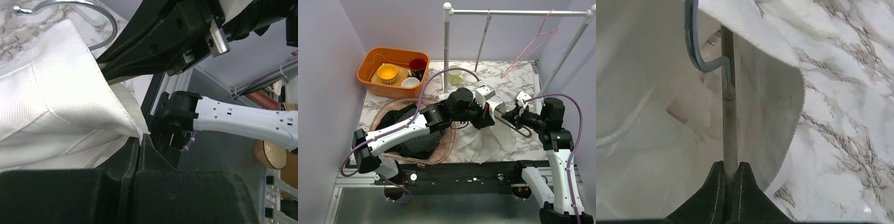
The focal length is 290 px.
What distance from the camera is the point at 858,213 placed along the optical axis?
15.33 inches

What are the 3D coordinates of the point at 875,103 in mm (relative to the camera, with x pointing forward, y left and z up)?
(456, -207, 13)

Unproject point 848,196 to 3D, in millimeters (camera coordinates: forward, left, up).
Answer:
(397, -145, -118)

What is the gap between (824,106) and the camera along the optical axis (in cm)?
44.6

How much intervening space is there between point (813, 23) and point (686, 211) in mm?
475

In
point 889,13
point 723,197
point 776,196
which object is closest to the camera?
point 723,197

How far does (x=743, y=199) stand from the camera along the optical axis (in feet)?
0.304

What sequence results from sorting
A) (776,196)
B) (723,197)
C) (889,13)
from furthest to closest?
(889,13) > (776,196) > (723,197)

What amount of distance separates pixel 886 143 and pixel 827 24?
22.3 cm

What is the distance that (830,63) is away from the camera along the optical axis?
18.72 inches

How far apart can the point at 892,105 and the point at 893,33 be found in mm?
139

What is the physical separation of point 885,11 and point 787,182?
0.364 m

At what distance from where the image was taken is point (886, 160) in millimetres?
422

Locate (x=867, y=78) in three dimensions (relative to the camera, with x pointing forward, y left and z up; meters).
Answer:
(0.472, -0.199, 0.054)

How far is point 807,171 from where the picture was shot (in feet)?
1.330

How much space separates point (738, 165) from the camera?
0.442ft

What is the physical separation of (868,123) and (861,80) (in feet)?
0.241

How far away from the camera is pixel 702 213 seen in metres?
0.082

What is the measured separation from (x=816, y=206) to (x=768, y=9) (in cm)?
32.9

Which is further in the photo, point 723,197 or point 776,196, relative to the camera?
point 776,196

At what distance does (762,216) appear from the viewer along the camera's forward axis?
3.11 inches

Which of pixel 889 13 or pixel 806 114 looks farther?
pixel 889 13
